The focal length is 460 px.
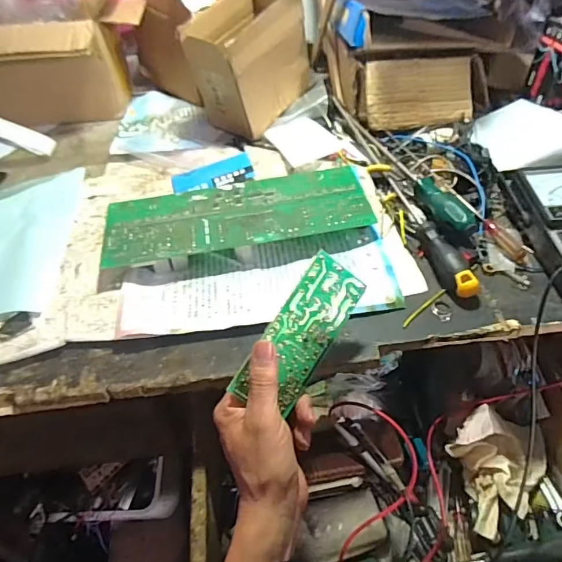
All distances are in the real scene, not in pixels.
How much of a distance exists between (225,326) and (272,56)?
1.261ft

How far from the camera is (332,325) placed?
0.393m

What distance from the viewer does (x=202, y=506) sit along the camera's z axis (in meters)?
0.423

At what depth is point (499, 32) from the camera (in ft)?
2.134

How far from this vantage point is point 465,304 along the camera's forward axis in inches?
17.90

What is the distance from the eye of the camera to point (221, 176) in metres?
0.604

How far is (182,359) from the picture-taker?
0.426m

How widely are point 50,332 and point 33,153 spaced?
1.126 ft

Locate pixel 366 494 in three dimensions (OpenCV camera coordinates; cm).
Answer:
(9.1, 22.5, 48.4)

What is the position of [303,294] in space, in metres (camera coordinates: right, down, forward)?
(0.019, 0.011, 0.387)

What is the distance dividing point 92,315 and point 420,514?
39.7 cm

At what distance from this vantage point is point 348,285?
1.315 feet

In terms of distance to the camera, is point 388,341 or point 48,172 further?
point 48,172

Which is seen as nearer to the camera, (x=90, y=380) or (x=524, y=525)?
(x=90, y=380)

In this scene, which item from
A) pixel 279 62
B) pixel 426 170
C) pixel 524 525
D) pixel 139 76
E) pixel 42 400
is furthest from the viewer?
pixel 139 76

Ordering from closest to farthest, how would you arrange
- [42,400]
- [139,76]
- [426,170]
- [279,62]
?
1. [42,400]
2. [426,170]
3. [279,62]
4. [139,76]

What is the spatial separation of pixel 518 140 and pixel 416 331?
318 millimetres

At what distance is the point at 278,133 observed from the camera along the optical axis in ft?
2.148

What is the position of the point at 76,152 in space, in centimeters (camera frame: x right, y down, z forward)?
(-29.7, -18.6, 66.6)

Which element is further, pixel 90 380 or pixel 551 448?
pixel 551 448

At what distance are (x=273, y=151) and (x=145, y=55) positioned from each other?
1.065ft

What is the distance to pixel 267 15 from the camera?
0.574 m

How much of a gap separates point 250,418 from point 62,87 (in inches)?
23.09
